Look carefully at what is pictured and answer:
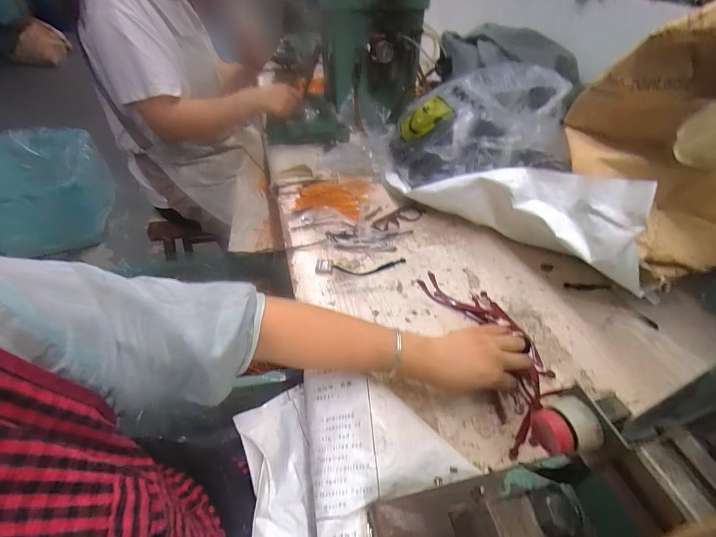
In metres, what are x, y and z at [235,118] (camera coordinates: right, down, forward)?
(-0.325, -0.399, 0.887)

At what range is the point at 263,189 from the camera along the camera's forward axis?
3.518 feet

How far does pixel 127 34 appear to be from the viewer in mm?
694

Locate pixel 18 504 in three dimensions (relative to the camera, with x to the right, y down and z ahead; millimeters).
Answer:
(-168, 117, 165)

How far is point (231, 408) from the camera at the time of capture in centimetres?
86.6

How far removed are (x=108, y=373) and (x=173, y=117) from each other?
0.837 metres

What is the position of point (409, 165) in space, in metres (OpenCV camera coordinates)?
(0.109, -0.216, 0.704)

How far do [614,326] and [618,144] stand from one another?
0.950ft

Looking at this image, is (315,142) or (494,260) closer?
(494,260)

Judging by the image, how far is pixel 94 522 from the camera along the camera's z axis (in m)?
0.191

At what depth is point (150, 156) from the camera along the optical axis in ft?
3.001

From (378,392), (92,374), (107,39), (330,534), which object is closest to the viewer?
(92,374)

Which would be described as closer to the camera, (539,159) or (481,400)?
(481,400)

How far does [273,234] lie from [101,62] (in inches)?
21.43

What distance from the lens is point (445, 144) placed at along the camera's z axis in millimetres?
641

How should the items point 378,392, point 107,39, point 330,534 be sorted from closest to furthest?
point 330,534 < point 378,392 < point 107,39

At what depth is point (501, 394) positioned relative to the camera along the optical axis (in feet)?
1.445

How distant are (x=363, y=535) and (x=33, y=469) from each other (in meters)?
0.284

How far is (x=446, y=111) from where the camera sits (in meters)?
0.675

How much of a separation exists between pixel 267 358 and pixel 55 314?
21.2 cm

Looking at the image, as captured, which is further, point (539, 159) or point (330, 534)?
point (539, 159)

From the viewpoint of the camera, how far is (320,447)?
382 millimetres

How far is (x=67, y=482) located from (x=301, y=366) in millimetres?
225
